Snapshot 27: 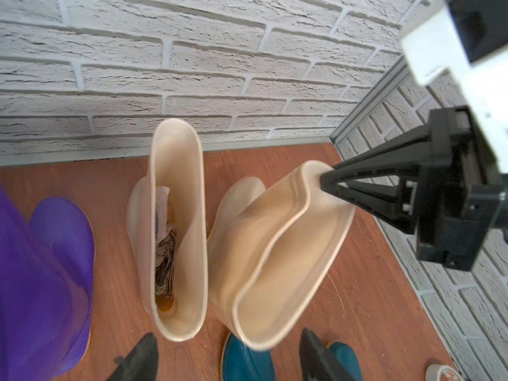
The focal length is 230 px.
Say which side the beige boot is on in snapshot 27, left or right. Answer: left
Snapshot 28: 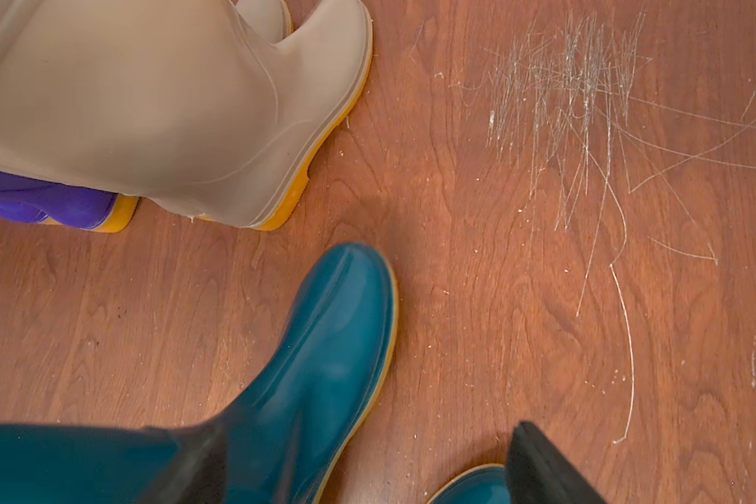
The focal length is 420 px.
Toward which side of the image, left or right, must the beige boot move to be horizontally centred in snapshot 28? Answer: right
